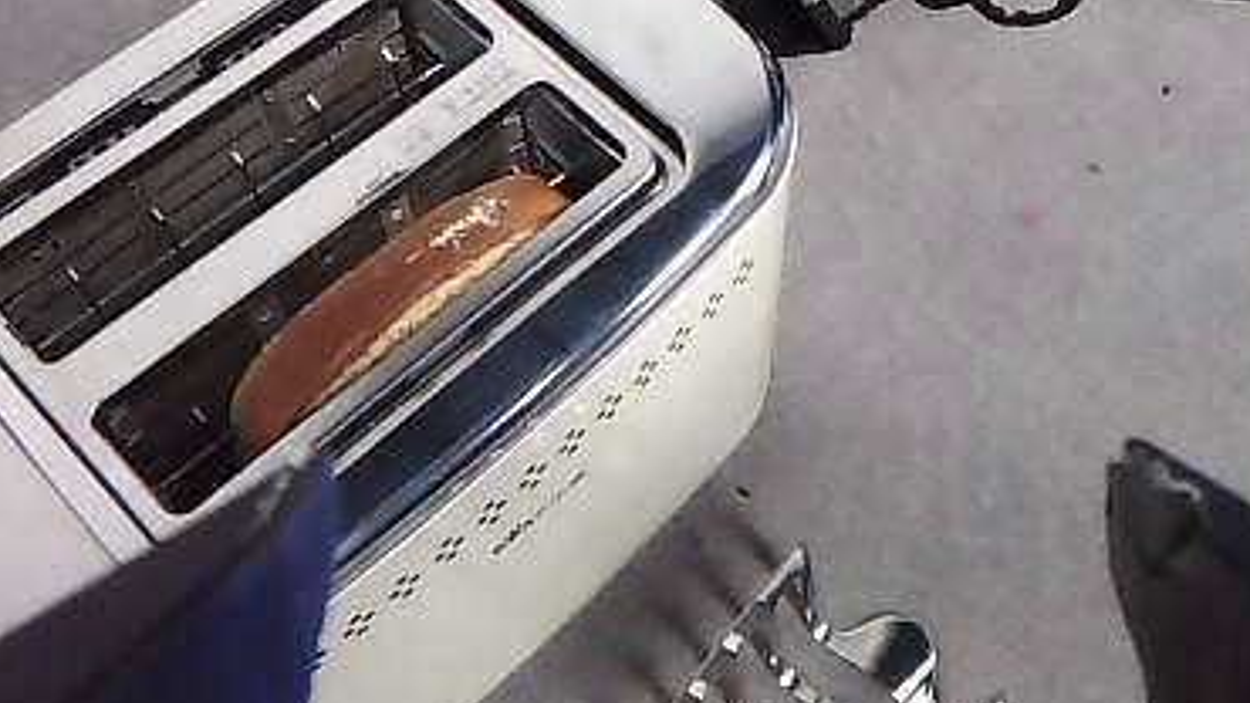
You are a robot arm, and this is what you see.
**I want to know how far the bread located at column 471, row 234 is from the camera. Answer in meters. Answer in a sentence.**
Measured from the camera, the bread located at column 471, row 234 is 0.385 meters away.

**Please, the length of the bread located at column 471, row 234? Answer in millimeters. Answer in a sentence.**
The length of the bread located at column 471, row 234 is about 97 millimeters.

